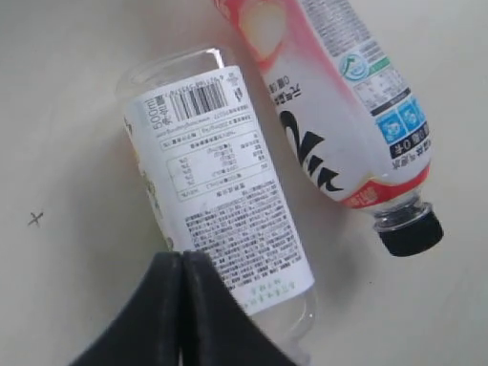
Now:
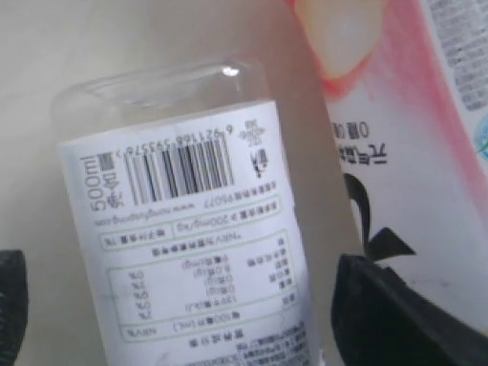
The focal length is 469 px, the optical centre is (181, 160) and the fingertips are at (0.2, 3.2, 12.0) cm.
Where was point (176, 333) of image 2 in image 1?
[208, 190]
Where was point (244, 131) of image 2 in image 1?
[228, 78]
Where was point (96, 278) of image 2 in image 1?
[158, 170]
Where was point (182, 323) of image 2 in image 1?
[211, 183]
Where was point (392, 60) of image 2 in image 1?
[294, 39]
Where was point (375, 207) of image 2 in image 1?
[300, 123]
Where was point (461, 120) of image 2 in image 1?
[331, 62]
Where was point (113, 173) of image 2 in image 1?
[164, 106]
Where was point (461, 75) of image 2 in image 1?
[326, 40]
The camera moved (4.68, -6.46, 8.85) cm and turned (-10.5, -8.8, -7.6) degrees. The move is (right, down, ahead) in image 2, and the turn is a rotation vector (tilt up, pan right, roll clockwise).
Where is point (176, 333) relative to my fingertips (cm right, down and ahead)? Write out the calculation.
Match in image 1: (208, 190)
Lens distortion: small
Corrected for the turn = (208, 190) rotated by (10.5, 8.8, 7.6) degrees = (283, 112)
Shift in y = 112 − 333 = -221 px
Pixels from centre = 112 − 160 = -48 px
Depth = (focal length × move down − pixels from centre × move ahead) / shift = (469 × (-6.46) − (-48) × 8.85) / (-221) = (-3029.74 − (-424.8)) / (-221) = -2604.94 / (-221) = 11.8 cm
Right of the camera = (x − centre x) × depth / focal length = (176 − 181) × 11.8 / 469 = -0.1 cm
Down from the camera = (y − centre y) × depth / focal length = (333 − 160) × 11.8 / 469 = 4.4 cm
From the fingertips = (right, down, depth) − fingertips = (-0.1, 4.4, 11.8) − (0.2, 3.2, 12.0) = (-0.3, 1.2, -0.2) cm
Would closing now pinch that exact spot? maybe
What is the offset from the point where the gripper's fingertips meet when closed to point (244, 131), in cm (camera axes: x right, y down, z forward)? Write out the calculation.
Match in image 1: (228, 78)
Lens distortion: small
Corrected for the turn = (228, 78) rotated by (10.5, 8.8, 7.6) degrees = (324, -6)
Shift in y = -6 − 131 = -137 px
Pixels from centre = -6 − 160 = -166 px
Depth = (focal length × move down − pixels from centre × move ahead) / shift = (469 × (-6.46) − (-166) × 8.85) / (-137) = (-3029.74 − (-1469.1)) / (-137) = -1560.64 / (-137) = 11.4 cm
Right of the camera = (x − centre x) × depth / focal length = (244 − 181) × 11.4 / 469 = 1.5 cm
Down from the camera = (y − centre y) × depth / focal length = (131 − 160) × 11.4 / 469 = -0.7 cm
From the fingertips = (right, down, depth) − fingertips = (1.5, -0.7, 11.4) − (0.2, 3.2, 12.0) = (1.3, -3.9, -0.6) cm
Would closing now pinch that exact spot? no
